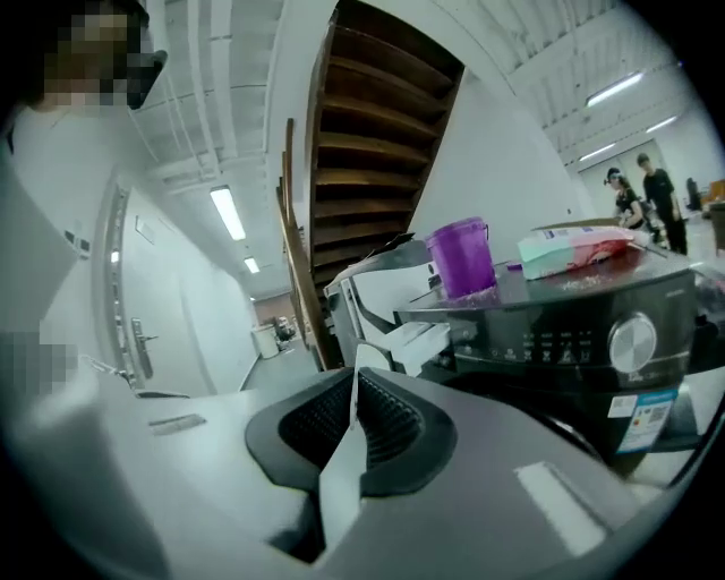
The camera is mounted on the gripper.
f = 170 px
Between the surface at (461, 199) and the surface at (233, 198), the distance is 269.6 cm.
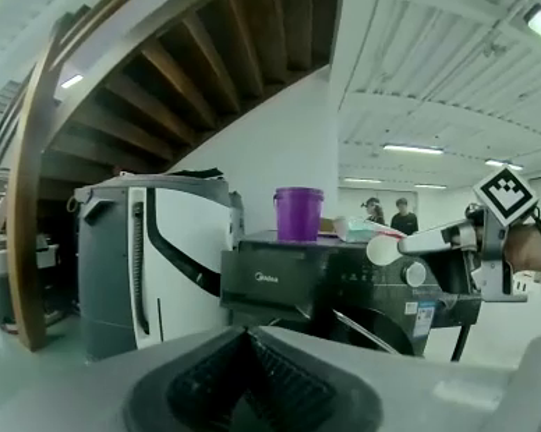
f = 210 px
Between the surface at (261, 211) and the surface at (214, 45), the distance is 142.5 cm.
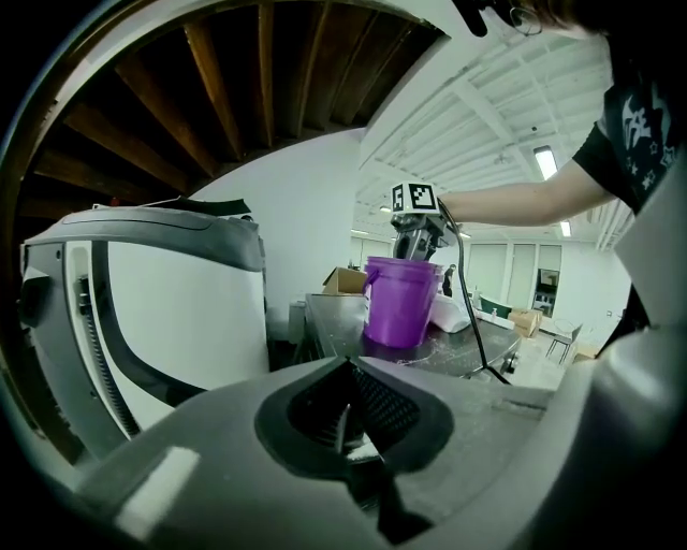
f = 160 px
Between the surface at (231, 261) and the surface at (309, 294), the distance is 39.9 cm.
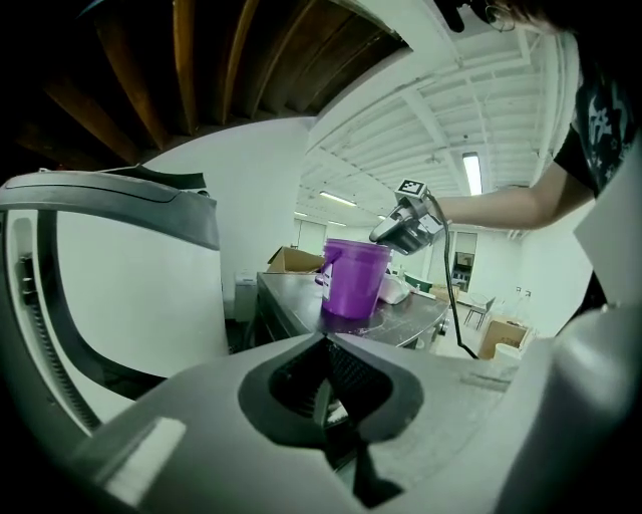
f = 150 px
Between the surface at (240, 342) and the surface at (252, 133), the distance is 193.0 cm.
